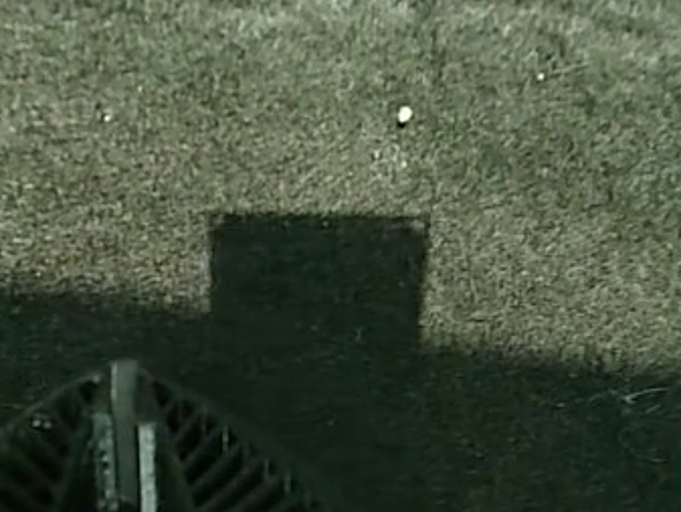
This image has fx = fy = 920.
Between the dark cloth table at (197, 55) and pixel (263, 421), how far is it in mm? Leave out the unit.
68

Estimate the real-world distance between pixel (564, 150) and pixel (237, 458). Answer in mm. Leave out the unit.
79

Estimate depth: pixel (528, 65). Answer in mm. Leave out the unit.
151

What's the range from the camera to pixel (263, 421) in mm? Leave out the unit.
169

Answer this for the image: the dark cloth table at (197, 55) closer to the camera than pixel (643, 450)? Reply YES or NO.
YES.

